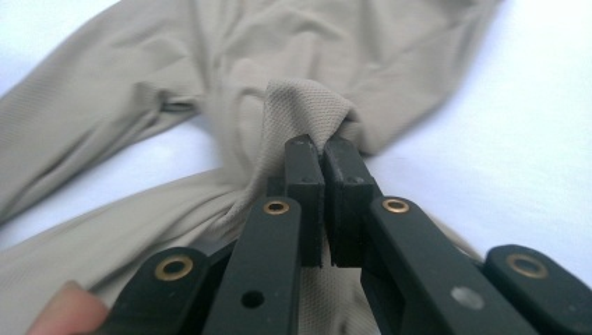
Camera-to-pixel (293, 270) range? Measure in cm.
Around 6cm
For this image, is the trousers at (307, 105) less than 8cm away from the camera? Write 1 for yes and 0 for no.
0
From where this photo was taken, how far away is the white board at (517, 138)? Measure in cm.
Around 18cm
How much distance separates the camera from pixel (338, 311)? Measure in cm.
Around 10cm
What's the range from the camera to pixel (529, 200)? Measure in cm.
Around 16cm
